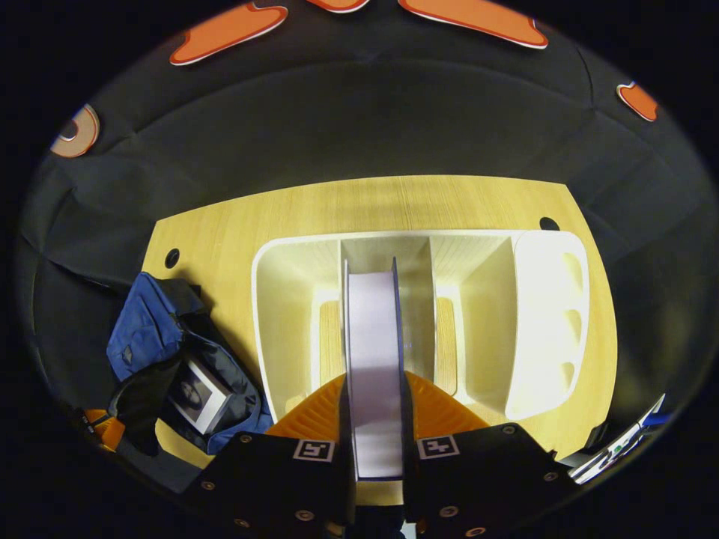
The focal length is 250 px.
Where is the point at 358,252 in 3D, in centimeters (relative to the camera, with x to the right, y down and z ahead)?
(-0.1, -1.8, 22.9)

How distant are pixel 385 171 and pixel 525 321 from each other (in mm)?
372

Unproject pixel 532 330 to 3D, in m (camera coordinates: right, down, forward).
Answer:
(0.171, 0.067, 0.186)

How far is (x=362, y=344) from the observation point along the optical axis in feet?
0.448

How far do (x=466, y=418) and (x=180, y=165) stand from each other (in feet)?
1.649

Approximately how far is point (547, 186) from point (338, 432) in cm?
63.4

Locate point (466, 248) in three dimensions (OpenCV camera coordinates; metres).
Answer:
(0.110, -0.025, 0.232)

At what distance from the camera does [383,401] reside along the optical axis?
12.0 cm

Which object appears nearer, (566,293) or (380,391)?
(380,391)

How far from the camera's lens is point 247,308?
1.280 ft

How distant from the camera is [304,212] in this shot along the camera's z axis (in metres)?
0.439

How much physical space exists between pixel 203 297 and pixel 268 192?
28.3 centimetres

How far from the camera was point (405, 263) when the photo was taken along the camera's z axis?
25.4 centimetres

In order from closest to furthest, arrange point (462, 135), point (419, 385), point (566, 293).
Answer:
point (419, 385) → point (566, 293) → point (462, 135)

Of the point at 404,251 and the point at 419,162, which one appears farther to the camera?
the point at 419,162

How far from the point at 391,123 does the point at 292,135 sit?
14.1cm

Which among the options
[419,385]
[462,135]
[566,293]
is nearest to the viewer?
[419,385]

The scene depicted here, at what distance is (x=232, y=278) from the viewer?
1.360ft

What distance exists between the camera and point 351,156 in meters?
0.361

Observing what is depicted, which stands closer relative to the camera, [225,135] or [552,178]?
[225,135]

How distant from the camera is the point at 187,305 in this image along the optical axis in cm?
34.3

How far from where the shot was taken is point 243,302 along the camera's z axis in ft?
1.296

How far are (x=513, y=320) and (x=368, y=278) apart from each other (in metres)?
0.161
